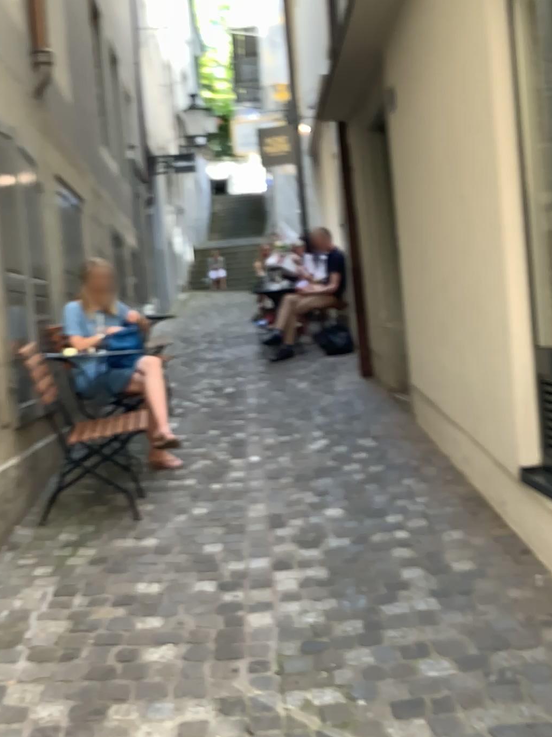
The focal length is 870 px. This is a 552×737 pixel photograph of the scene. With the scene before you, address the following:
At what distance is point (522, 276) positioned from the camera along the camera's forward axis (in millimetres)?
3312

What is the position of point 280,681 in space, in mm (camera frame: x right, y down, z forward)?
(13, 926, 2584)

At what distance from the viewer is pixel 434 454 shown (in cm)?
485

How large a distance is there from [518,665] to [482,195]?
1.88m

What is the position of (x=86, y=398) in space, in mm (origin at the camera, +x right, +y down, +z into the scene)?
(-1072, 169, 4890)

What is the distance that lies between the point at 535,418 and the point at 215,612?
139 cm

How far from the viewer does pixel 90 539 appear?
3913 millimetres

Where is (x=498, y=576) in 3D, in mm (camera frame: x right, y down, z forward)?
(805, 751, 3173)

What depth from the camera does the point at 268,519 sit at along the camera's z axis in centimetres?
408

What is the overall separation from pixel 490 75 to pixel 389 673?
2219 millimetres

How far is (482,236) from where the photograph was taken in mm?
3651

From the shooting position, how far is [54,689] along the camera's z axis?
8.49ft

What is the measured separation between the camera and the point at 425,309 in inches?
191

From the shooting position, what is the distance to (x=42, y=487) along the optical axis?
180 inches

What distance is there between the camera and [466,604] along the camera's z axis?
297 centimetres

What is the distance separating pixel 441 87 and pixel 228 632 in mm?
2593
